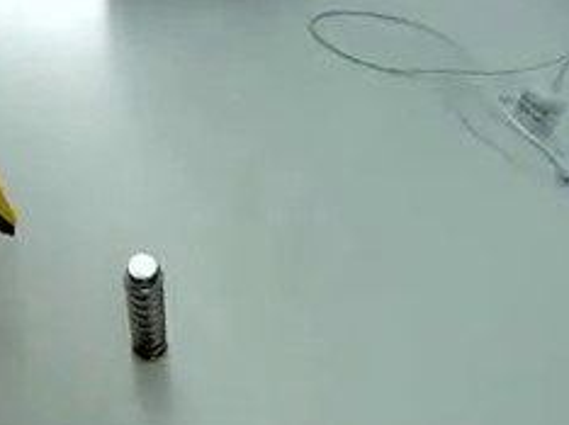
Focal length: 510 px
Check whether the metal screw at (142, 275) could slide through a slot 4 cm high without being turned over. no
